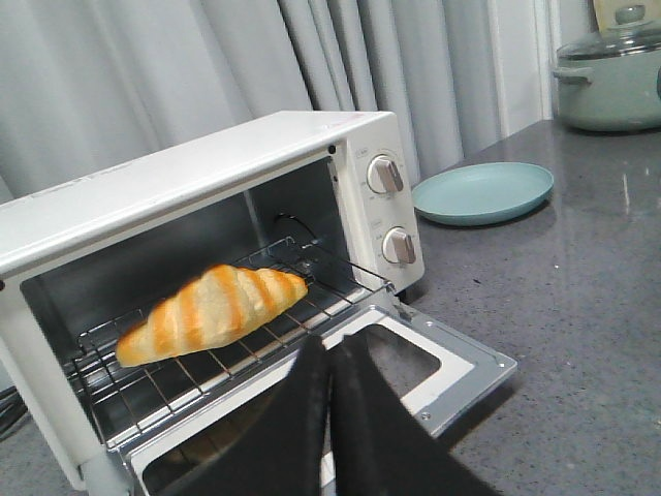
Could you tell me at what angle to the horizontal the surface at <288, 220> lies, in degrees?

90°.

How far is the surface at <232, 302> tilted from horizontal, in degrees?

39°.

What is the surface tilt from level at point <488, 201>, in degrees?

0°.

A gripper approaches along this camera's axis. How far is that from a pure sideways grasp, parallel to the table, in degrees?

24°.

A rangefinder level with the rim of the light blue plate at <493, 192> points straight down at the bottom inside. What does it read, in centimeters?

2 centimeters.

